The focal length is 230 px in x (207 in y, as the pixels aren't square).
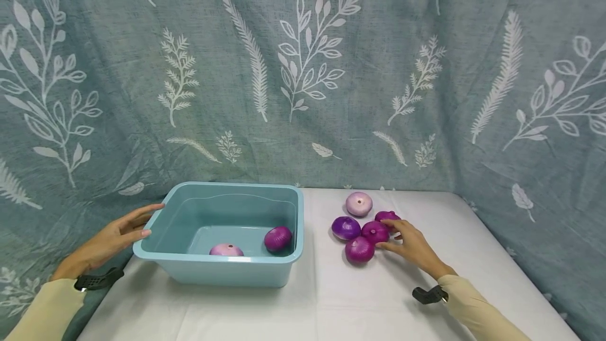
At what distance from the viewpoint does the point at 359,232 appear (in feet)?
2.10

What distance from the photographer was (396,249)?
0.55m

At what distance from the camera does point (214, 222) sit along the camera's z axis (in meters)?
0.67

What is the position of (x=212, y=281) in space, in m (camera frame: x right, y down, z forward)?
(-0.190, 0.283, 0.535)

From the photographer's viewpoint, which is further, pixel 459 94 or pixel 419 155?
pixel 419 155

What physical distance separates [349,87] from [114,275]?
67.4 cm

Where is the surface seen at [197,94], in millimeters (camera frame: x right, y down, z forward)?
(-260, -222, 619)

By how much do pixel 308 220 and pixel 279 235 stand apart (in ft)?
0.50

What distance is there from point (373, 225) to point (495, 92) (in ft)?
1.51

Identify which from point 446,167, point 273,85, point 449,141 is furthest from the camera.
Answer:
point 446,167

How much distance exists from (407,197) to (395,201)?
0.06 metres

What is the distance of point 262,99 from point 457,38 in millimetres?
457

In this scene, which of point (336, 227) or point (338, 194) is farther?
point (338, 194)

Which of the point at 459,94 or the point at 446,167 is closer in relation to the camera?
the point at 459,94

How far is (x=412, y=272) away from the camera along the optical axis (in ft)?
1.94

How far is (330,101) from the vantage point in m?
0.61

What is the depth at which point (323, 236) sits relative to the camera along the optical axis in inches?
26.63

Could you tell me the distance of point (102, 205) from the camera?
0.54 m

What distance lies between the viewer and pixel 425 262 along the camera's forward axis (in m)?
0.50

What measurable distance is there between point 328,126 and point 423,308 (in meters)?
0.53

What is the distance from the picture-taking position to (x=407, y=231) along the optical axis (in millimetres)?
552

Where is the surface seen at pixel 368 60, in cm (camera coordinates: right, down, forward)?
(16.8, -28.3, 54.4)

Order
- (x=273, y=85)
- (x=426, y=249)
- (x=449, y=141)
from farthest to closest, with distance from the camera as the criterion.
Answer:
(x=449, y=141) → (x=273, y=85) → (x=426, y=249)
